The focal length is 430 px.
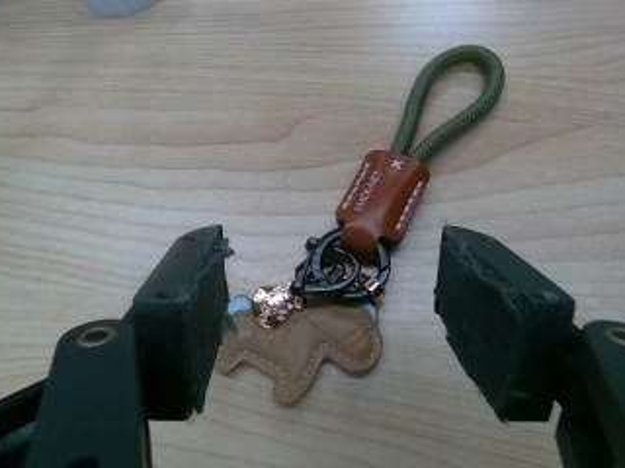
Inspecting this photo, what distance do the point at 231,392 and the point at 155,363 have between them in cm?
8.0

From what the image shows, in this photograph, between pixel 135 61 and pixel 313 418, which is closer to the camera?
pixel 313 418

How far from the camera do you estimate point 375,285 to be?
146 mm

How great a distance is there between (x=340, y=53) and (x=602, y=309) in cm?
14.5

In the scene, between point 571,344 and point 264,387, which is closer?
point 571,344

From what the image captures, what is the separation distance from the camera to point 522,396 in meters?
0.07

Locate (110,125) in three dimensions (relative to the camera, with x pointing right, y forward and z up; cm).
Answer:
(-9.4, 19.3, 5.0)

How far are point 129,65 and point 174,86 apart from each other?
0.100ft

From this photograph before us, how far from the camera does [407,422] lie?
5.32 inches

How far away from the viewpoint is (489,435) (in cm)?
13.2

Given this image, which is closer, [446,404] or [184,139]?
[446,404]

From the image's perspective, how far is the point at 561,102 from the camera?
17.3 cm

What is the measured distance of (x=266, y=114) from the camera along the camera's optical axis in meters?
0.19

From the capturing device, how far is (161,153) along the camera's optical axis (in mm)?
184

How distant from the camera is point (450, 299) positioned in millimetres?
95

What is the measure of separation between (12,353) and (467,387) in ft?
0.54

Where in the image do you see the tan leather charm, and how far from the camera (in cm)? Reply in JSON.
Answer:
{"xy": [305, 346], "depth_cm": 14.2}

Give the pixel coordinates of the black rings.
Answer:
[344, 268]

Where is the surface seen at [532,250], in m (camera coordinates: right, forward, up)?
(0.077, 0.152, -0.006)
